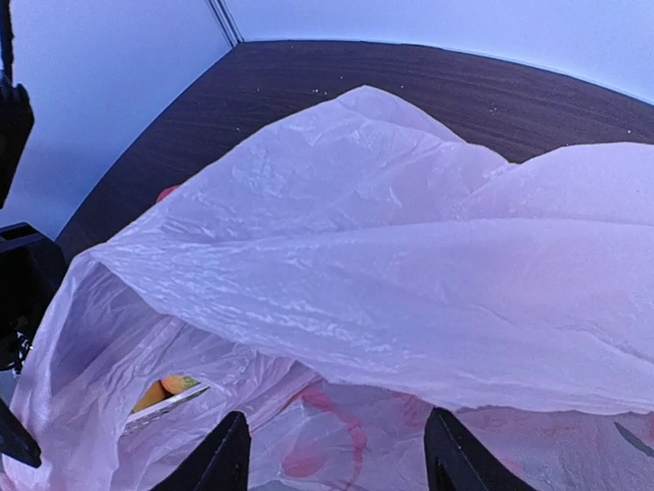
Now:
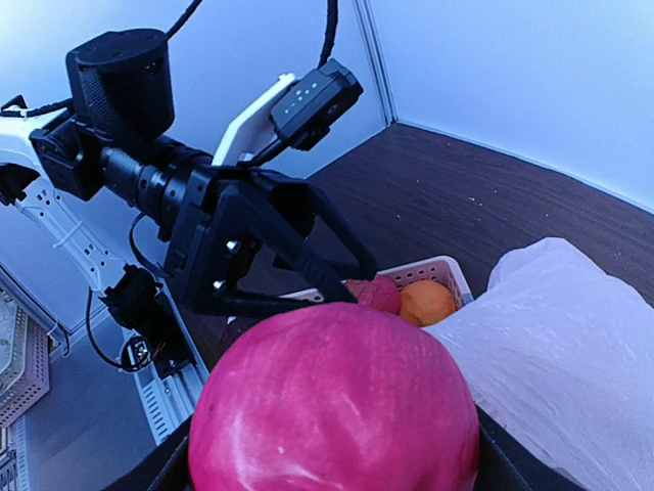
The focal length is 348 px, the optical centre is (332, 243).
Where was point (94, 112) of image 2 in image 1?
moved
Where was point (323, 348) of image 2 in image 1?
moved
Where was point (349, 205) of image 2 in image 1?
[190, 133]
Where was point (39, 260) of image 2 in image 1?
out of view
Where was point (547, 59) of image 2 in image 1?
out of view
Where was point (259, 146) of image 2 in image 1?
moved
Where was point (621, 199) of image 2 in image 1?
[493, 58]
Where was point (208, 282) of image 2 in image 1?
moved
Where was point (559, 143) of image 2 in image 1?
[410, 15]
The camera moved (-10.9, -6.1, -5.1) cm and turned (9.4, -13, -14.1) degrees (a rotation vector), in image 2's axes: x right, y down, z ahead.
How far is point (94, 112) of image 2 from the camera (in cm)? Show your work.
Same point in image 1: it moved, so can't triangulate
Estimated depth ≈ 15.6 cm
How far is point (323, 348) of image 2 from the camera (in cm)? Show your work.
Same point in image 1: it moved, so can't triangulate
Estimated depth ≈ 7.1 cm
